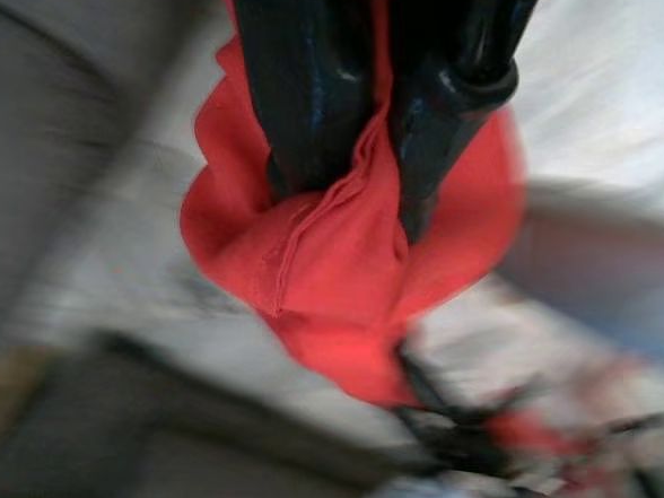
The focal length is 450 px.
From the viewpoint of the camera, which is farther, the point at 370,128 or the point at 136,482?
the point at 136,482

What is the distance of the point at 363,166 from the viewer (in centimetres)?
6.1

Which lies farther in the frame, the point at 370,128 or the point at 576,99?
the point at 576,99

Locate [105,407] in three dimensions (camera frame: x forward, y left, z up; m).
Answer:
(0.937, 0.479, -0.335)

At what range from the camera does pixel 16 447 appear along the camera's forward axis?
81.9cm

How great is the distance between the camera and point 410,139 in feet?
0.199

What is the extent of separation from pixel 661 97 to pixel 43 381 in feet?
4.369

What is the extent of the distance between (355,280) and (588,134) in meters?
0.942

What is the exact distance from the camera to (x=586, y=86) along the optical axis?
809 millimetres

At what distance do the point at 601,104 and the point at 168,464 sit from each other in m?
1.120

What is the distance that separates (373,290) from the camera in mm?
76

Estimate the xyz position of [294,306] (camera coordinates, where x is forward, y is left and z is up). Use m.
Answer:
(0.077, 0.007, -0.010)

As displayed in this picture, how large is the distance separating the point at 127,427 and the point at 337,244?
3.408 feet

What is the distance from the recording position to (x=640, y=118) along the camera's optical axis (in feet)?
2.748

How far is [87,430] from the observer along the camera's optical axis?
2.909ft

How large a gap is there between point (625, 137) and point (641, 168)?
0.081 meters

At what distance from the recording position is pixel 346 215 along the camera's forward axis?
0.063m

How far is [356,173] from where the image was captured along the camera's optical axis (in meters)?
0.061

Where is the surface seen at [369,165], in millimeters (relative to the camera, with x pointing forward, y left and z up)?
(62, -5, 11)

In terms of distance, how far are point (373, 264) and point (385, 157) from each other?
0.018 meters

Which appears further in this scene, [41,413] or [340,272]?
[41,413]
